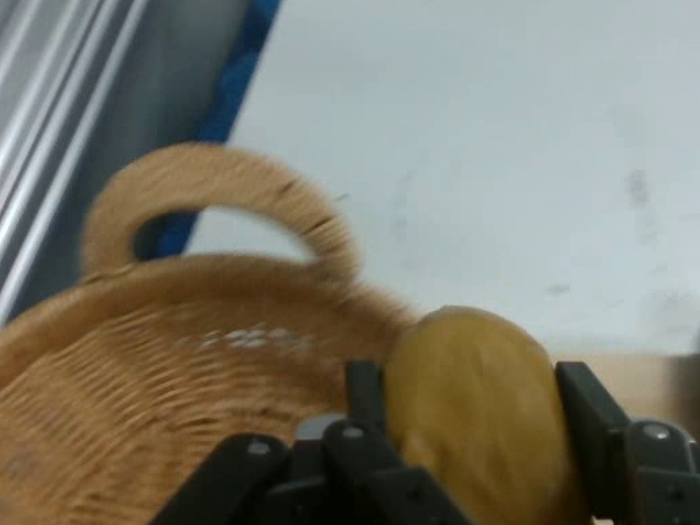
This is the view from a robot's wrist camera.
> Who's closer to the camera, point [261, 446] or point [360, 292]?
Going with point [261, 446].
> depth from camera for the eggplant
I don't see an eggplant.
